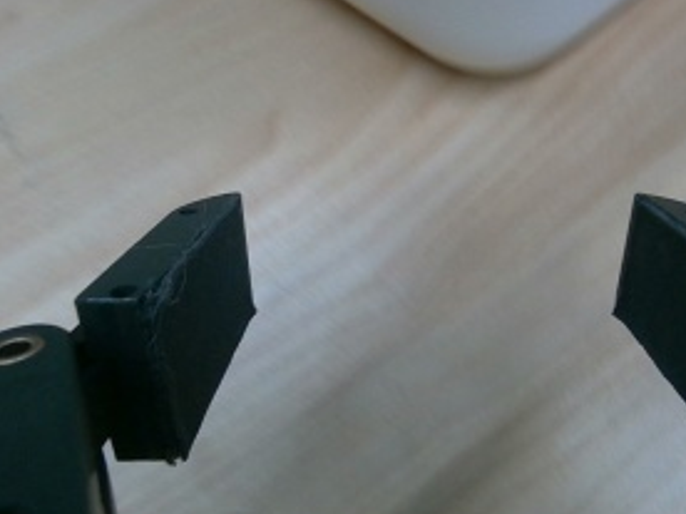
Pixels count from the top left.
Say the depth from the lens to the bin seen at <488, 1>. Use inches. around 7.2 inches
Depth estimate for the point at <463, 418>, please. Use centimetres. around 12.8 centimetres
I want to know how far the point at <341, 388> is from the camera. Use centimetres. around 13.5 centimetres
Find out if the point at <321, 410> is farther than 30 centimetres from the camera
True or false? false
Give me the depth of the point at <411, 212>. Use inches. around 6.1 inches
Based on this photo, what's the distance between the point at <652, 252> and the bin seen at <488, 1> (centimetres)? around 12.8 centimetres
